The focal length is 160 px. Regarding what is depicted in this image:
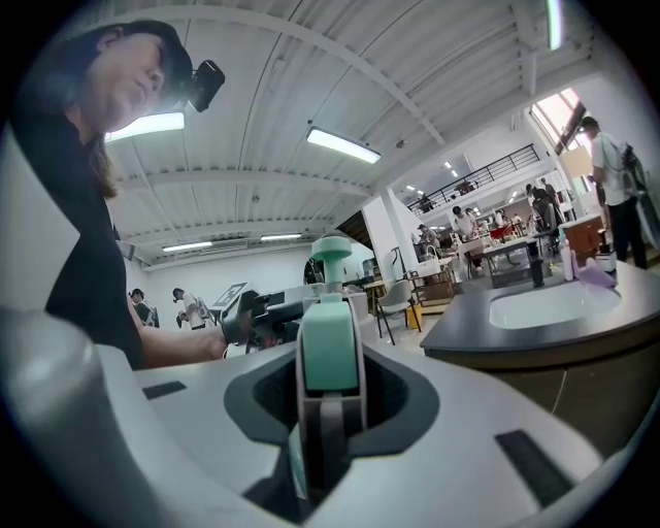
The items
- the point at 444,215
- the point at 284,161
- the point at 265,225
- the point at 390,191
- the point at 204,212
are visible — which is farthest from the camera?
the point at 444,215

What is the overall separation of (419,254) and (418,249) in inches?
5.18

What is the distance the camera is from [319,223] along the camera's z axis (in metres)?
4.67

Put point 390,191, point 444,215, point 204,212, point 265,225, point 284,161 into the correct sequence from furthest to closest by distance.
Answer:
1. point 444,215
2. point 265,225
3. point 390,191
4. point 204,212
5. point 284,161

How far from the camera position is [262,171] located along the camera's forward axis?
2135mm

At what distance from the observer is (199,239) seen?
3.42m

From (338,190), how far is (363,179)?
2.262ft

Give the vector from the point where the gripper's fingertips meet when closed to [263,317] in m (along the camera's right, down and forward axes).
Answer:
(-0.079, 0.013, 0.075)

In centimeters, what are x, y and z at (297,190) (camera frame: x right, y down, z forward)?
(-69.0, -152.3, 295.2)

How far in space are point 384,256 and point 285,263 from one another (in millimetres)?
3204

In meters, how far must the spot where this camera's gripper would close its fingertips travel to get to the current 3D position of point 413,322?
2.40

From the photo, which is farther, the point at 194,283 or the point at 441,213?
the point at 441,213

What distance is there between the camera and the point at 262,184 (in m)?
2.22

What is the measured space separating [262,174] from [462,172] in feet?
25.82

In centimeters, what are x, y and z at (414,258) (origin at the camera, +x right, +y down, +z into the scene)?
(174.4, -13.5, 304.2)

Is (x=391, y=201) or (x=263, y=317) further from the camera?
(x=391, y=201)

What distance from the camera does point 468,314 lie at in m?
0.43

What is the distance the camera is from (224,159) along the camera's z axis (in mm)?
1617

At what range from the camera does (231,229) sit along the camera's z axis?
331.7 centimetres

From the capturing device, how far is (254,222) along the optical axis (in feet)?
11.91

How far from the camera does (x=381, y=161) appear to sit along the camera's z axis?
2.62 metres

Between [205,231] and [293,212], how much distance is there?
2.18m

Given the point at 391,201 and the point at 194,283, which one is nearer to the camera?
the point at 391,201

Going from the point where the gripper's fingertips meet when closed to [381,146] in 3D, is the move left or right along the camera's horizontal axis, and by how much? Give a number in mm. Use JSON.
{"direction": "right", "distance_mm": 855}

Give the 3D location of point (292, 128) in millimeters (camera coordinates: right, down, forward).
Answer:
(-486, -1703, 1537)

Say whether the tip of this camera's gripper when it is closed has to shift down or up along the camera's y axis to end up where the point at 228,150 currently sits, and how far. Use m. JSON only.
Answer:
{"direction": "up", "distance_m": 1.532}

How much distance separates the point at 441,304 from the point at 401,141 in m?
2.53
